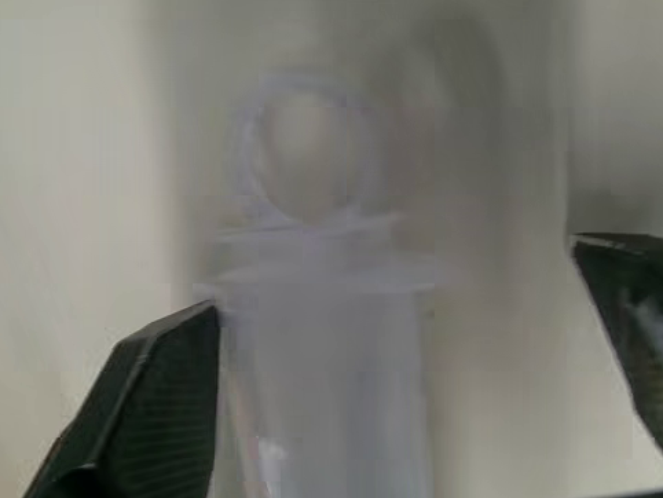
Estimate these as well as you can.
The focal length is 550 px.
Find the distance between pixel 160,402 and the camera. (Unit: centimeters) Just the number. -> 7
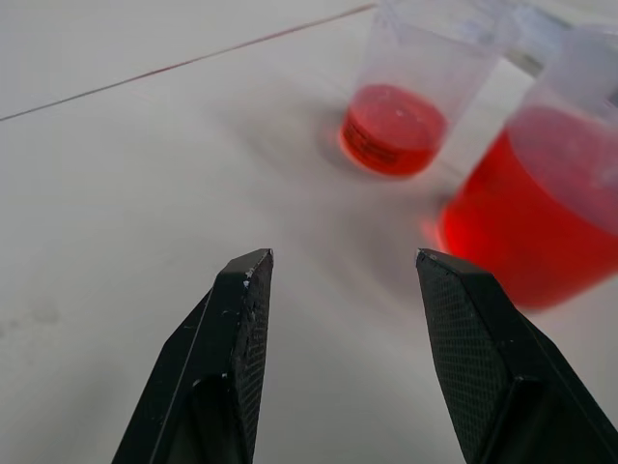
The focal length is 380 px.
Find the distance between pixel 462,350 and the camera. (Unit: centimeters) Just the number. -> 7
